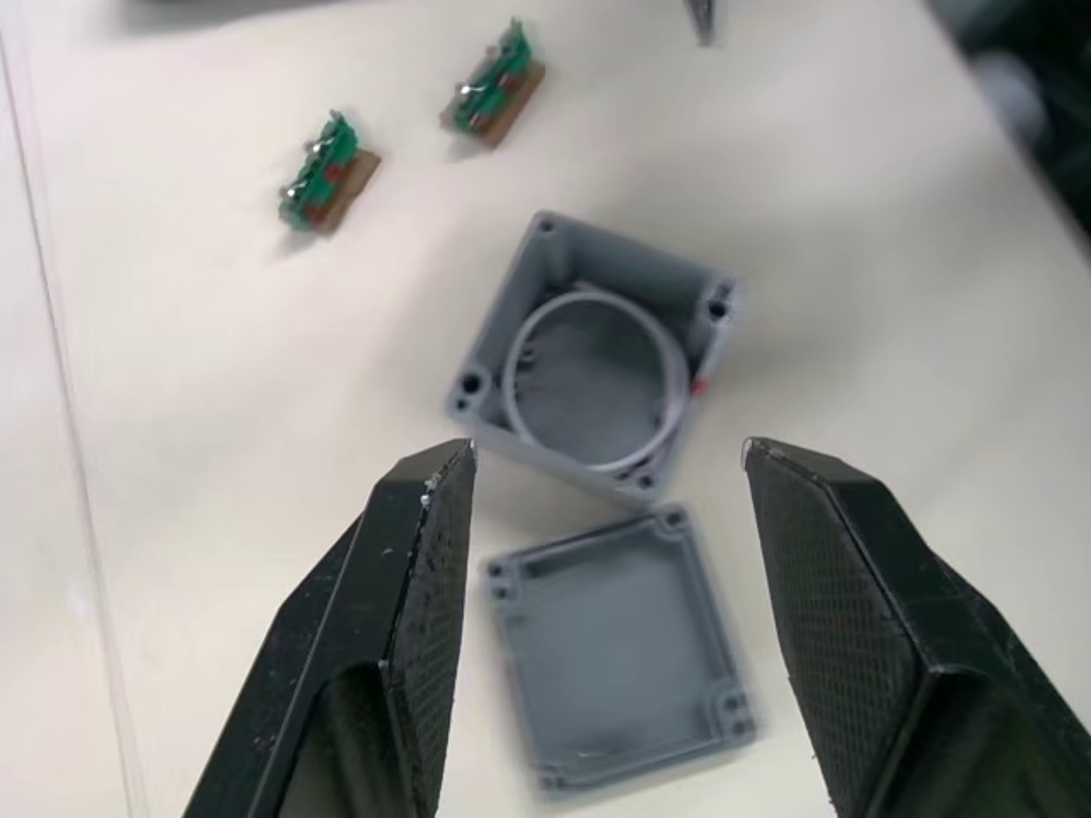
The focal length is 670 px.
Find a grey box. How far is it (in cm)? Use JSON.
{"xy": [592, 401], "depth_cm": 23.8}
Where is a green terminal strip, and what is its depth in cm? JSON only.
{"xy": [304, 200], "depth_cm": 26.9}
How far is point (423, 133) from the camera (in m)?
0.29
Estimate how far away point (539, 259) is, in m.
0.23
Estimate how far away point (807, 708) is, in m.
0.08
